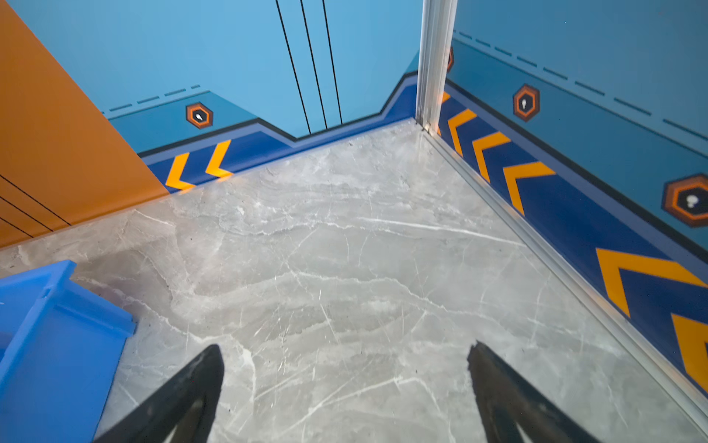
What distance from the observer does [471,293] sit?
0.30m

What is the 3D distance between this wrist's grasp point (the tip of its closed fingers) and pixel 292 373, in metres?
0.22

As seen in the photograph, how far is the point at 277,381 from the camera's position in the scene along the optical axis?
269 millimetres

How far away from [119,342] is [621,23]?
0.63 m

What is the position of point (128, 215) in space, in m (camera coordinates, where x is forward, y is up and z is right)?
(0.474, -0.001, -0.419)

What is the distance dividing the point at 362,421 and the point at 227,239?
305 mm

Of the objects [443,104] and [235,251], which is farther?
[443,104]

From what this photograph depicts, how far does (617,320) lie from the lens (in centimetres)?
30.0

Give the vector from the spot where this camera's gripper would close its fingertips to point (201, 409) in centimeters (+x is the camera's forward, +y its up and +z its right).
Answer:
(-1.2, -1.0, -4.7)

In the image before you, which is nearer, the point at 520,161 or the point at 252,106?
the point at 520,161

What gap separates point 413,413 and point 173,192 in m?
0.57

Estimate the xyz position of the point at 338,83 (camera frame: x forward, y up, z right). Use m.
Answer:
(0.490, 0.243, -0.017)

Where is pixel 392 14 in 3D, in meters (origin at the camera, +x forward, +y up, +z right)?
(0.440, 0.335, 0.081)

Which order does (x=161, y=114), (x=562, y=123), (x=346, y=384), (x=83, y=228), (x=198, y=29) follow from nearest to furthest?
(x=346, y=384) < (x=562, y=123) < (x=198, y=29) < (x=161, y=114) < (x=83, y=228)

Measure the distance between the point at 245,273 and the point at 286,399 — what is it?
0.17 meters

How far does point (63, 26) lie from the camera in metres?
0.33

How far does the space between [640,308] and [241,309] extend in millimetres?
481

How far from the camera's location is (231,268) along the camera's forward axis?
36.7 centimetres

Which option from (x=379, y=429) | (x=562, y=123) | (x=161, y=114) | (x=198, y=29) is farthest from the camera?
(x=161, y=114)

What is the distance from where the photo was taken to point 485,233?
0.35 metres

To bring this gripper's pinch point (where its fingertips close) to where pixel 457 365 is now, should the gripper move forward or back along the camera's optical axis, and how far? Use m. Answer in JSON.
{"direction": "forward", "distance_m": 0.162}

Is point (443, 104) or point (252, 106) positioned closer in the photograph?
point (252, 106)

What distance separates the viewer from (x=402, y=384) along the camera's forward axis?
25.3 centimetres

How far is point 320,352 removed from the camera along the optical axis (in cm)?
28.2

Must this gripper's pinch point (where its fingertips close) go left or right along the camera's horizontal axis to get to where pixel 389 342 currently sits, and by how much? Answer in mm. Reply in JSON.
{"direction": "right", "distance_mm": 49}

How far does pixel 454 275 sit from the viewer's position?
0.32m

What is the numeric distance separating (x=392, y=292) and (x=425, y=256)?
0.07 meters
